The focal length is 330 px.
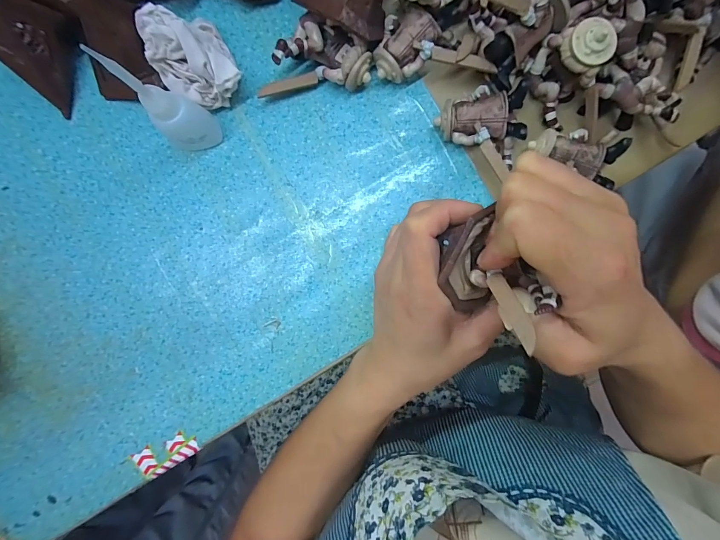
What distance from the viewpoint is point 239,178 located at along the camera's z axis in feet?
0.841

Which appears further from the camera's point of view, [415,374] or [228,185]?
[228,185]

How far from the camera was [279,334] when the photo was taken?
0.864 feet

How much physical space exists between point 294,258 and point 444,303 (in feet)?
0.414

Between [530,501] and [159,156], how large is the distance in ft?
1.155

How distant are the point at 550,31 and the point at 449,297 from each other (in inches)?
7.74

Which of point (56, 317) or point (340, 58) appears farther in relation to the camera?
point (56, 317)

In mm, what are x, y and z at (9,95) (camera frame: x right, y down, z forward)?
(-272, -136, 257)

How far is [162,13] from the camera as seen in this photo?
0.211 metres

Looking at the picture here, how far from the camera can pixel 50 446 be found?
0.883ft

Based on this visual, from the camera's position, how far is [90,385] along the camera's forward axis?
10.46 inches

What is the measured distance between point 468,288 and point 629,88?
181 millimetres

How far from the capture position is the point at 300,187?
25.7cm

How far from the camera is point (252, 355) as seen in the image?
26.4 centimetres

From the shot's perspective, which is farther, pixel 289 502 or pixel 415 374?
pixel 289 502

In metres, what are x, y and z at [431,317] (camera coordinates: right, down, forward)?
(0.040, 0.027, 0.185)

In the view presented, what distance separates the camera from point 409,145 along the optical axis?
10.05 inches

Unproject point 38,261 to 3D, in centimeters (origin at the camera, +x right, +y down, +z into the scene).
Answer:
(-25.3, -0.7, 26.1)

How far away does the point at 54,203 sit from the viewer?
0.261 meters

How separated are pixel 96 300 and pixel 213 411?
12.8 centimetres

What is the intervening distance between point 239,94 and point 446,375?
9.93 inches
